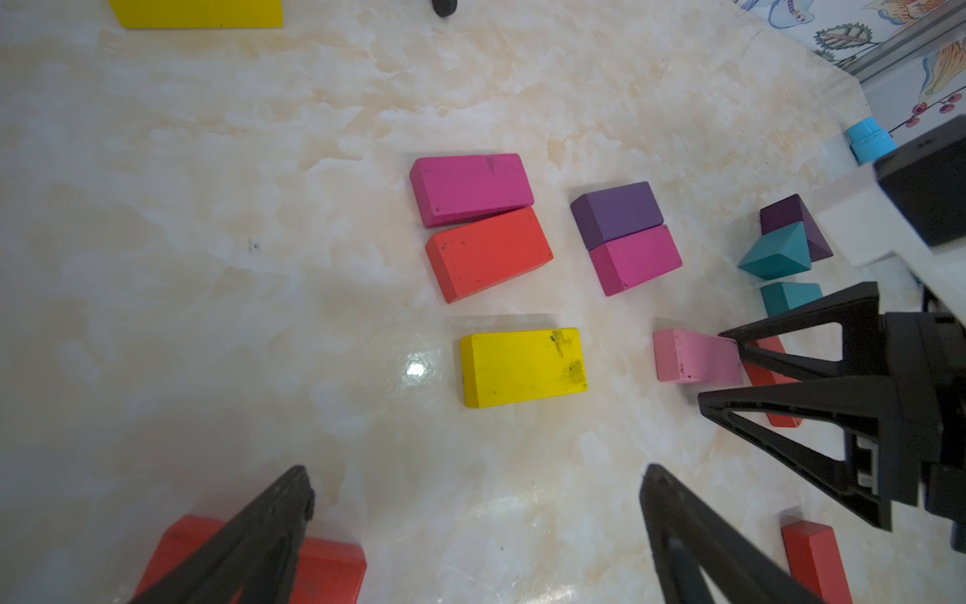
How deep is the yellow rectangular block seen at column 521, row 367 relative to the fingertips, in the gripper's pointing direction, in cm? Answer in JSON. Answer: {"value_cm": 6.2}
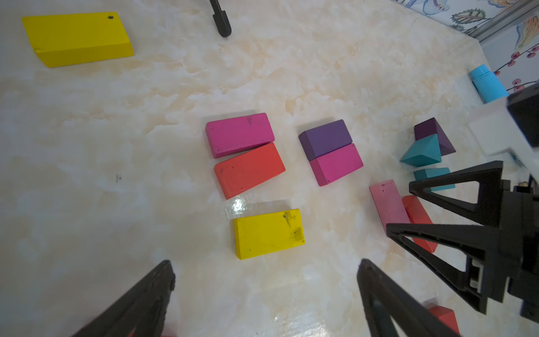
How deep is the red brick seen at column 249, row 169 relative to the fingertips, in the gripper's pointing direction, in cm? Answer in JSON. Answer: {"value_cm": 8.6}
